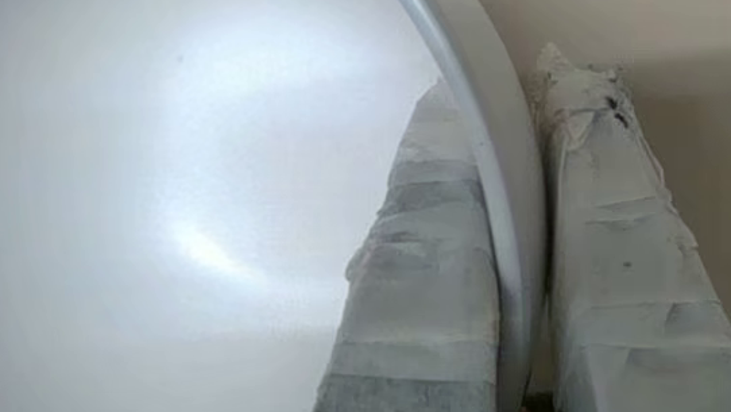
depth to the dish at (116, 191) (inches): 7.2
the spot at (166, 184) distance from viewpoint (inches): 7.3
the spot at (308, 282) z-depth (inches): 7.2
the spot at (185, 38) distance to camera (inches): 6.8
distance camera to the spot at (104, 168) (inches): 7.2
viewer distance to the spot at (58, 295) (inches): 7.0
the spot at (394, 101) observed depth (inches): 6.6
